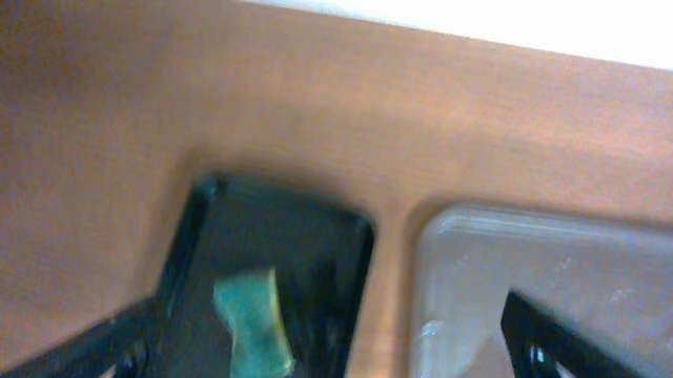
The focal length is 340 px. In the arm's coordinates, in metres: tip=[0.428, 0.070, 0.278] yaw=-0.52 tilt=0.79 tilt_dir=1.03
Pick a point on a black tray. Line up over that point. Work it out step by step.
Black tray: pixel (315, 240)
Spot straight below the gripper: (329, 308)
Error right in the image ≈ -0.017 m
Error up in the image ≈ 0.072 m
Image right, in the arm's axes = (cos(yaw), sin(yaw)) = (cos(-0.52), sin(-0.52)) = (0.868, -0.497)
Image up, in the arm's axes = (-sin(yaw), cos(yaw)) = (0.497, 0.868)
Move = error right · image right + error up · image up = -0.017 · (0.868, -0.497) + 0.072 · (0.497, 0.868) = (0.021, 0.071) m
New position = tip + move = (0.428, 0.070) + (0.021, 0.071) = (0.449, 0.141) m
Distance to move = √(0.021² + 0.071²) = 0.074 m
Lined up to begin with (within 0.02 m)? 0.074 ≥ 0.02, so no
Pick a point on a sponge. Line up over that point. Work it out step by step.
Sponge: pixel (253, 320)
Spot straight below the gripper: (329, 308)
Error right in the image ≈ -0.078 m
Error up in the image ≈ -0.012 m
Image right, in the arm's axes = (cos(yaw), sin(yaw)) = (cos(-0.52), sin(-0.52)) = (0.868, -0.497)
Image up, in the arm's axes = (-sin(yaw), cos(yaw)) = (0.497, 0.868)
Move = error right · image right + error up · image up = -0.078 · (0.868, -0.497) + (-0.012) · (0.497, 0.868) = (-0.074, 0.028) m
New position = tip + move = (0.428, 0.070) + (-0.074, 0.028) = (0.354, 0.098) m
Distance to move = √((-0.074)² + 0.028²) = 0.079 m
Lined up to begin with (within 0.02 m)? 0.079 ≥ 0.02, so no
